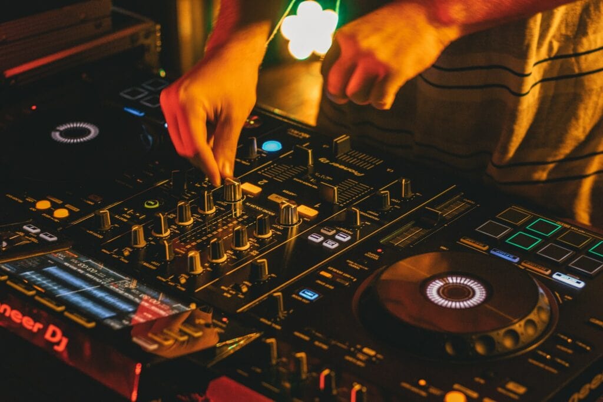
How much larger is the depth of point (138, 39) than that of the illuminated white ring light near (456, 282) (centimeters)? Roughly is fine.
61 cm
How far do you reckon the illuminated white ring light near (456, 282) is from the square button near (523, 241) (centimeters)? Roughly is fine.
15 cm
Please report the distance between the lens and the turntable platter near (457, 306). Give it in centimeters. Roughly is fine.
128 cm
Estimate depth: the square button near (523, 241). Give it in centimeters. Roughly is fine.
144 cm
